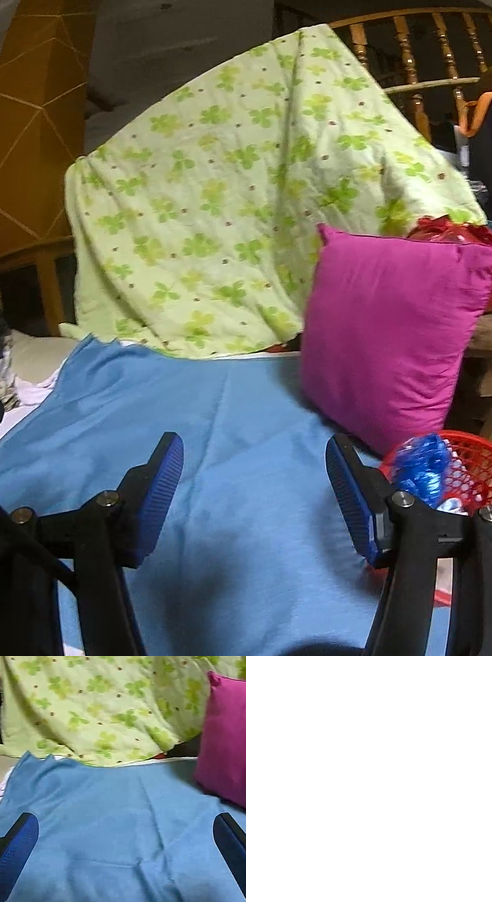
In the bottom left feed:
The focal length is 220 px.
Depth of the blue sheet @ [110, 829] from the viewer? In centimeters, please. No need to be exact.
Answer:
It's about 56 cm away.
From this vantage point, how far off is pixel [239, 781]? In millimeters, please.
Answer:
About 526 mm from the camera.
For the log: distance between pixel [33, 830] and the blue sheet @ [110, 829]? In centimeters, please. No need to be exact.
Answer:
Close to 46 cm.
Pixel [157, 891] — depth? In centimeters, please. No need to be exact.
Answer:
Roughly 38 cm.
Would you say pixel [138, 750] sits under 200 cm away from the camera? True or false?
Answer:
True
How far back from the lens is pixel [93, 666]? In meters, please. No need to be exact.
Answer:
Around 0.98 m.
